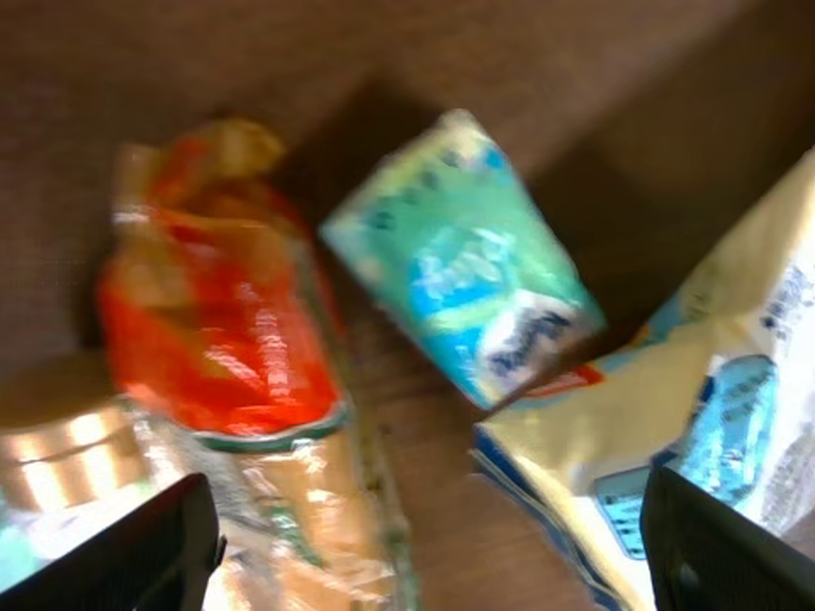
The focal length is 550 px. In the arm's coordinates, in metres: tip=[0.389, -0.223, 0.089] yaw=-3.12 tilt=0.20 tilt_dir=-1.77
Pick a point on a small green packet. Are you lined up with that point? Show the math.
Small green packet: pixel (457, 279)
Going straight down, the gripper lands at: (420, 359)
Offset right in the picture ≈ 0.010 m
Offset up in the picture ≈ 0.026 m
Picture right, in the arm's axes = (cos(yaw), sin(yaw)) = (cos(-3.12), sin(-3.12)) = (-1.000, -0.022)
Picture up, in the arm's axes = (-sin(yaw), cos(yaw)) = (0.022, -1.000)
Move = offset right × picture right + offset up × picture up = 0.010 × (-1.000, -0.022) + 0.026 × (0.022, -1.000) = (-0.009, -0.026) m
New position = tip + move = (0.389, -0.223) + (-0.009, -0.026) = (0.380, -0.249) m
Length of the move = √((-0.009)² + (-0.026)²) = 0.028 m
Lined up (within 0.02 m)? 0.028 ≥ 0.02, so no
